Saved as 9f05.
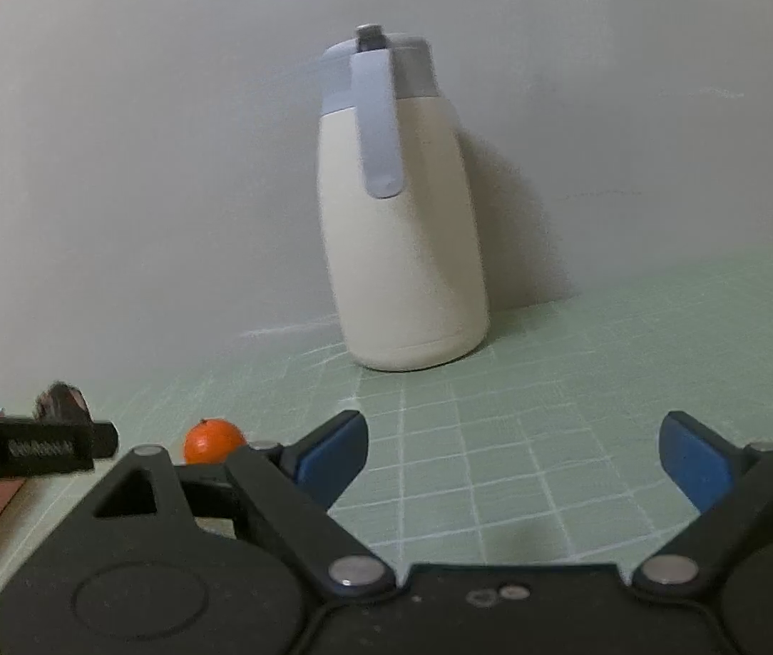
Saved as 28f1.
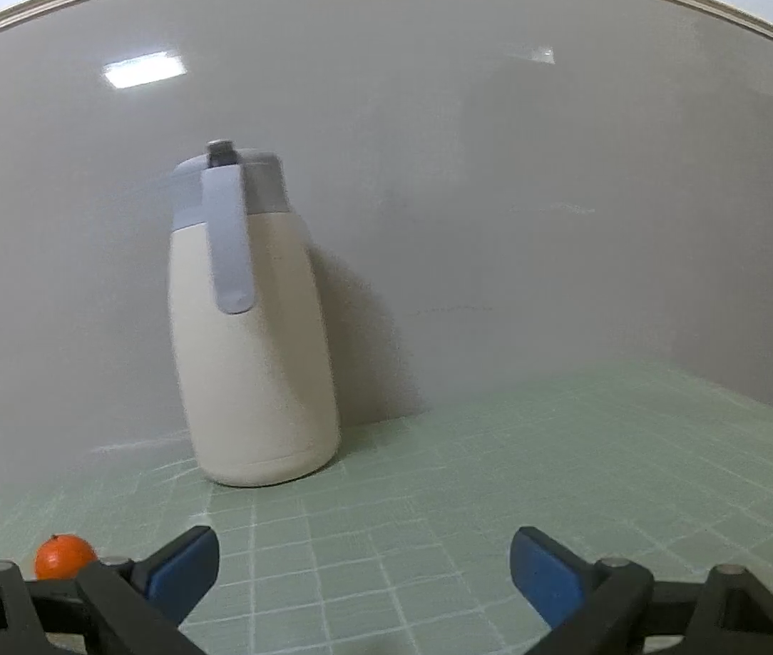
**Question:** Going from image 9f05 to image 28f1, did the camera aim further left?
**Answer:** No

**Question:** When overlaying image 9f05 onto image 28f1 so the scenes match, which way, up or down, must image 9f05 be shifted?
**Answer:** Down

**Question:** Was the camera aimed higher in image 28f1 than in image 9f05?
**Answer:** Yes

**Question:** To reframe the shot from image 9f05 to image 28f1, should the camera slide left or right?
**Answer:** Right

